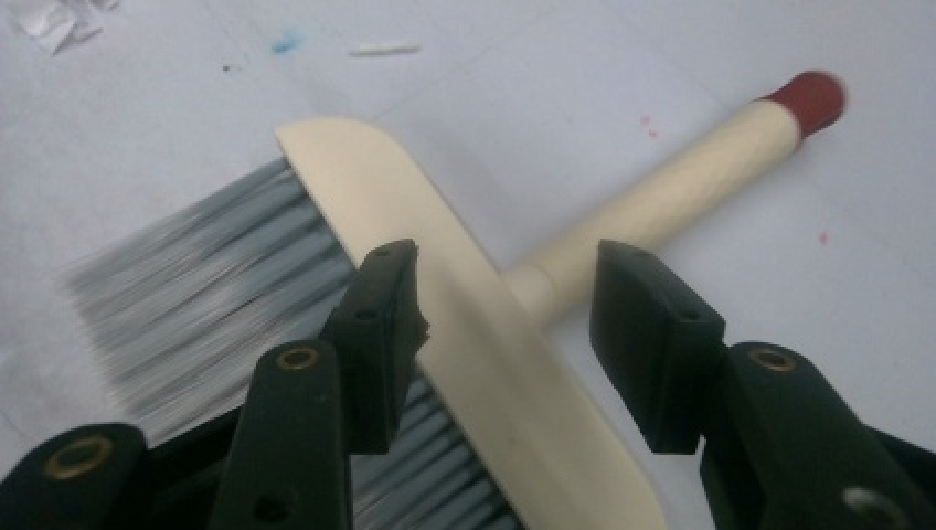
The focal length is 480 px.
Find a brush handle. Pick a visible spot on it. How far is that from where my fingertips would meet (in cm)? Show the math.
Where the fingertips would meet: pixel (505, 292), depth ≈ 11.2 cm
Brush handle: pixel (749, 144), depth ≈ 16.6 cm
Forward = object depth − fingertip depth = 16.6 − 11.2 = 5.4 cm
Right of the fingertips ≈ 9.0 cm
Down from the fingertips ≈ -4.8 cm
Distance = √(forward² + right² + down²) = √(5.4² + 9.0² + (-4.8)²) = 11.5 cm
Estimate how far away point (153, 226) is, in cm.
14.8
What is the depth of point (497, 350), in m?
0.124
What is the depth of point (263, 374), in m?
0.066
